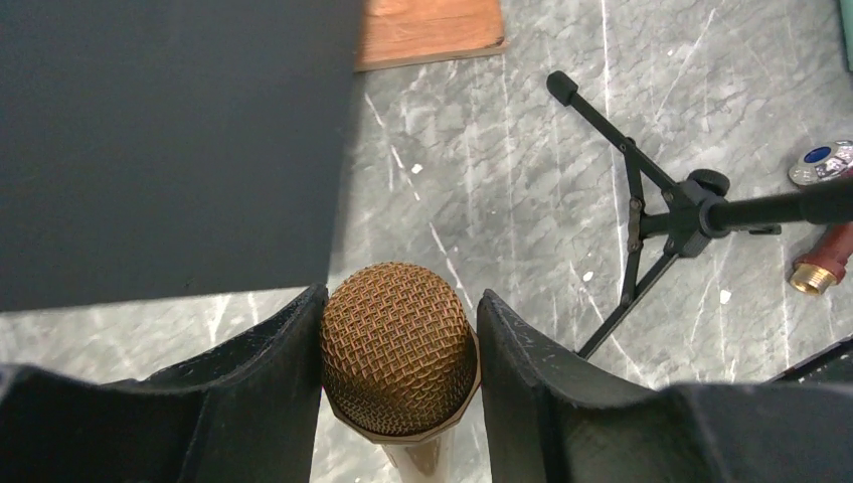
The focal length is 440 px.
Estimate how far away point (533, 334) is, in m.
0.102
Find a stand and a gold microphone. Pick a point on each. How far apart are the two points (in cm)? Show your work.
Stand: at (700, 220), depth ≈ 21.9 cm
Gold microphone: at (398, 337), depth ≈ 11.1 cm
Gap in the image plane ≈ 15.1 cm
Depth gap = 21.9 - 11.1 = 10.8 cm
Total distance = √(gap in the image plane² + depth gap²) = √(15.1² + 10.8²) = 18.6 cm
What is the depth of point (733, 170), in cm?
31.6
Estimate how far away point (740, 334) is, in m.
0.319
